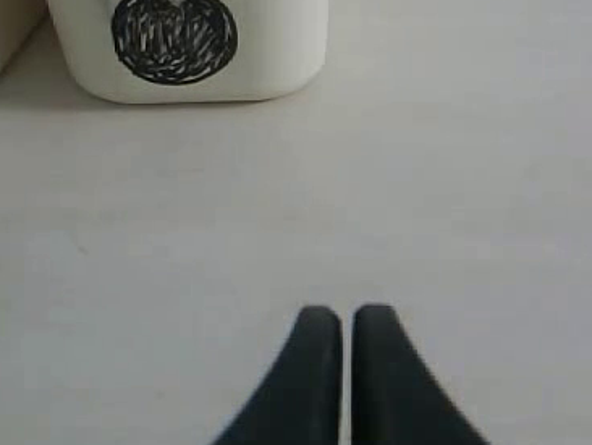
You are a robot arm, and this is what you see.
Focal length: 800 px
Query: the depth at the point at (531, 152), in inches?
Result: Roughly 17.0 inches.
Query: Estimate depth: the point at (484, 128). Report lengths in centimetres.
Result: Depth: 45.0 centimetres.
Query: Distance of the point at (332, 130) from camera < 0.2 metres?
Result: Nope
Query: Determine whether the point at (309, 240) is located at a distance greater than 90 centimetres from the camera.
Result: Nope
